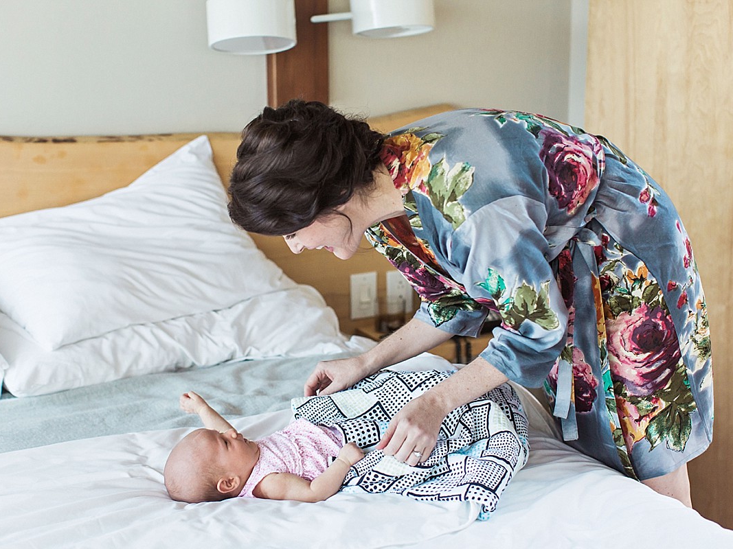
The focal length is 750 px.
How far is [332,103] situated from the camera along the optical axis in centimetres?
252

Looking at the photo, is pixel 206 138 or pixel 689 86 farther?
pixel 206 138

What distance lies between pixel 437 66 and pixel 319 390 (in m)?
1.57

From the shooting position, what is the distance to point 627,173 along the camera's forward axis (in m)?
1.25

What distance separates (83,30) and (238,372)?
1.12m

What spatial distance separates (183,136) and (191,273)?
0.52 metres

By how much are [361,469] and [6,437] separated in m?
0.72

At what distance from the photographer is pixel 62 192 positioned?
2156 mm

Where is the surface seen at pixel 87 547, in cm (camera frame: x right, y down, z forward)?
(-38, 37, 102)

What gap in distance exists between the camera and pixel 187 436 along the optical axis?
4.28 feet

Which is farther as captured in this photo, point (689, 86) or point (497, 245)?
point (689, 86)

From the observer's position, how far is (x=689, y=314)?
4.29 ft

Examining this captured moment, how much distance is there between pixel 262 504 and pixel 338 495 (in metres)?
0.12

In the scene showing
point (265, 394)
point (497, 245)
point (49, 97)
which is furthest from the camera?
point (49, 97)

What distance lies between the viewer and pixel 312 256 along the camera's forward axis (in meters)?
2.52

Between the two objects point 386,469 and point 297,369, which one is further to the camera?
point 297,369

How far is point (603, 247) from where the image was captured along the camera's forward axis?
1260 millimetres

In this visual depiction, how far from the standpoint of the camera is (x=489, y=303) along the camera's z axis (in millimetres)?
1197

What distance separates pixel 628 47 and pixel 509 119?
116 centimetres

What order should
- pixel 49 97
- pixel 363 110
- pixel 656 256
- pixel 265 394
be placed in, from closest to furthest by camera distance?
pixel 656 256, pixel 265 394, pixel 49 97, pixel 363 110

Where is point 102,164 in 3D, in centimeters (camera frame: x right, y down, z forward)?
(-77, -32, 219)

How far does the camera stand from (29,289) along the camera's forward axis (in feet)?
5.91

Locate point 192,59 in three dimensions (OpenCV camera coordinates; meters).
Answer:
(-0.53, -0.66, 2.30)
